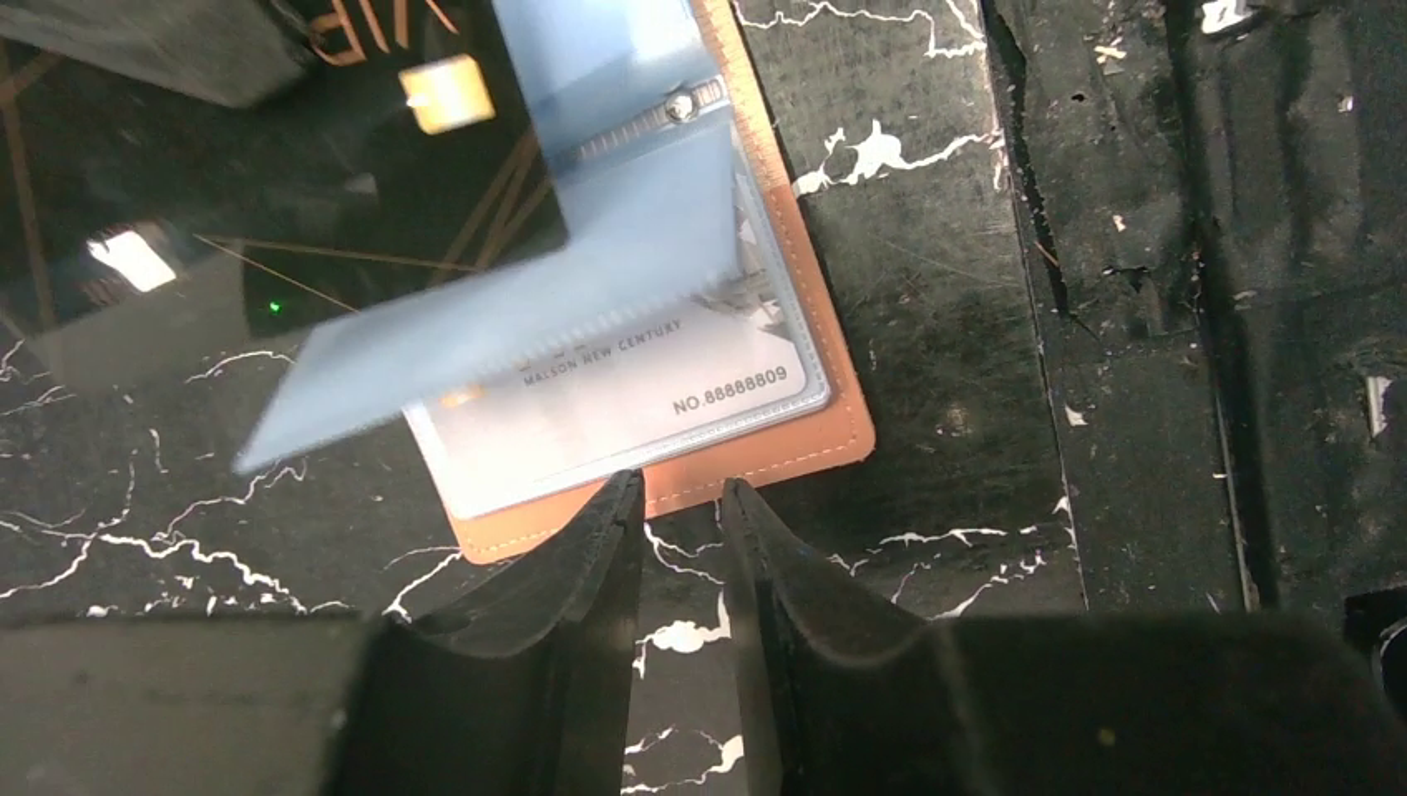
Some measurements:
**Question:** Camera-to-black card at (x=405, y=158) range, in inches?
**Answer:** roughly 4.2 in

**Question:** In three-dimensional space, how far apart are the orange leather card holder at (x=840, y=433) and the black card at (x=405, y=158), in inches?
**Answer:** roughly 3.8 in

